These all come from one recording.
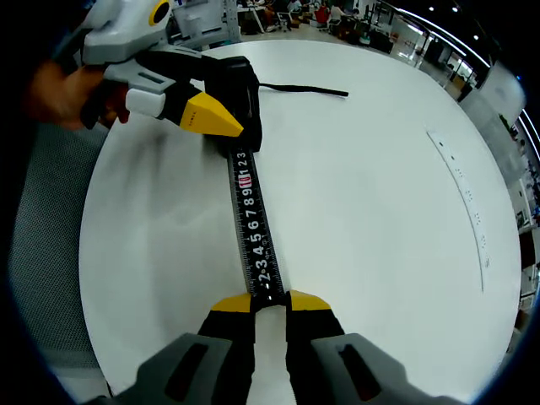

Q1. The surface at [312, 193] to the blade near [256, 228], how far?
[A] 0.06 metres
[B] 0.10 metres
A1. [A] 0.06 metres

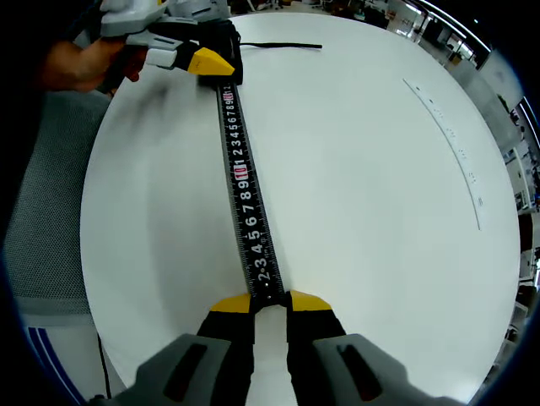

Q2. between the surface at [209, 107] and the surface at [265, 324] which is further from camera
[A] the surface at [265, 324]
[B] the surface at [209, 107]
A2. [B] the surface at [209, 107]

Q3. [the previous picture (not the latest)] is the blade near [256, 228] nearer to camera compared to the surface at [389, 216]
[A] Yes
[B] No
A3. [A] Yes

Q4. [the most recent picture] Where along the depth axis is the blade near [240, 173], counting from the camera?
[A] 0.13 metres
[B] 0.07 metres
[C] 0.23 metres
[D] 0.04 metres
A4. [A] 0.13 metres

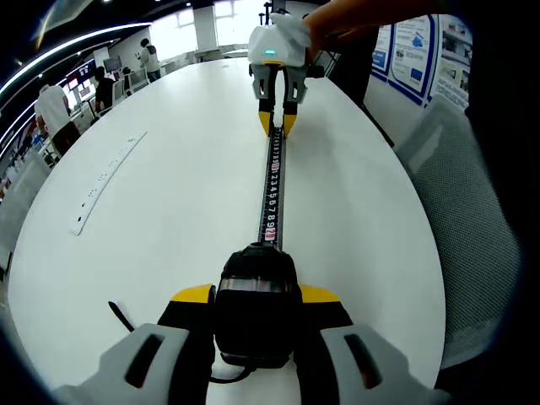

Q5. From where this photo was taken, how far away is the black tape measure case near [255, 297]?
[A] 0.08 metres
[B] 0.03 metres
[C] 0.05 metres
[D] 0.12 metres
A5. [A] 0.08 metres

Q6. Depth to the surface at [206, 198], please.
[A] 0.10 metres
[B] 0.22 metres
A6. [B] 0.22 metres

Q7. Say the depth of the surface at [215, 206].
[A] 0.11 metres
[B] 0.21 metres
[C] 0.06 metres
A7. [B] 0.21 metres

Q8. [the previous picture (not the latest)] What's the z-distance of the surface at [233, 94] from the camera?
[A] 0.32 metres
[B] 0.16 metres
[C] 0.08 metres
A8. [B] 0.16 metres

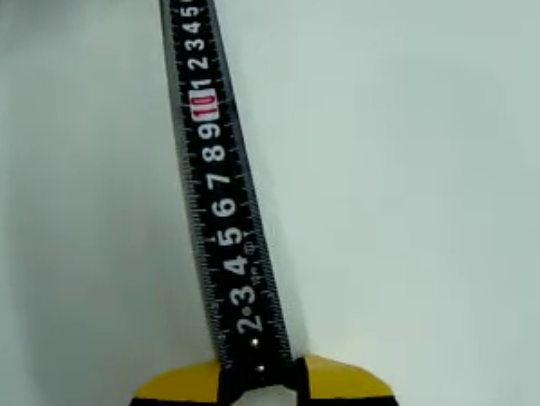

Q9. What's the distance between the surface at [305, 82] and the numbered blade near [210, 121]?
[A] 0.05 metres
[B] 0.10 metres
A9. [A] 0.05 metres

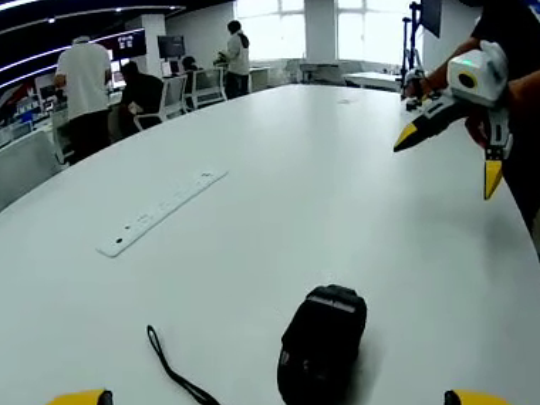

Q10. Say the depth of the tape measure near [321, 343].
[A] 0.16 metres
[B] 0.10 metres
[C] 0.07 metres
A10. [A] 0.16 metres

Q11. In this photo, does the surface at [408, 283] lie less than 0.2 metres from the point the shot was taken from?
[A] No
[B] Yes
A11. [A] No

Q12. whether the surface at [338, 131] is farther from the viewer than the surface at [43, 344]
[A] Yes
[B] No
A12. [A] Yes

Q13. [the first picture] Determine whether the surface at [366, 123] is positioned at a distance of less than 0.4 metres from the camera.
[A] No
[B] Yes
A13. [B] Yes

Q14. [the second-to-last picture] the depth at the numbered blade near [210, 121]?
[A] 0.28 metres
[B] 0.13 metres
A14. [B] 0.13 metres

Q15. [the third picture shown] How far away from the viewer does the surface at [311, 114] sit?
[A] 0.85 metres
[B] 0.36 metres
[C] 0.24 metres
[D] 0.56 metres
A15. [B] 0.36 metres

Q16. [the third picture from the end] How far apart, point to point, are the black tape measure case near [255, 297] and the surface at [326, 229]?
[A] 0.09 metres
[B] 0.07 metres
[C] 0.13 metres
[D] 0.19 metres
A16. [C] 0.13 metres

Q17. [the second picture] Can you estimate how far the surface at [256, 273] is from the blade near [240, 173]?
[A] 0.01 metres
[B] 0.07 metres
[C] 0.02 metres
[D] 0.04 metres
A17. [B] 0.07 metres

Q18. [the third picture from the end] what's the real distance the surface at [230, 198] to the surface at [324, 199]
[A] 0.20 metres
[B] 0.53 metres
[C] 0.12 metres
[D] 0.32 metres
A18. [C] 0.12 metres

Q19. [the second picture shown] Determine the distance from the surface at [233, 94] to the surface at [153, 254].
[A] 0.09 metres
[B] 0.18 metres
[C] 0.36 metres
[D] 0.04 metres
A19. [B] 0.18 metres

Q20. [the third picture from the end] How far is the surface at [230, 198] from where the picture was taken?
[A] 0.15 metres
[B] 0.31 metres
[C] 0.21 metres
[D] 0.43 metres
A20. [C] 0.21 metres

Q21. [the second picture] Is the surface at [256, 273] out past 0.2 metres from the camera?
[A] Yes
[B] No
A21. [B] No

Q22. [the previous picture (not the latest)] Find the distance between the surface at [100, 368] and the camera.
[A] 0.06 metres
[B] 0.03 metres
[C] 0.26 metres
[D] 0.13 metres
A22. [D] 0.13 metres

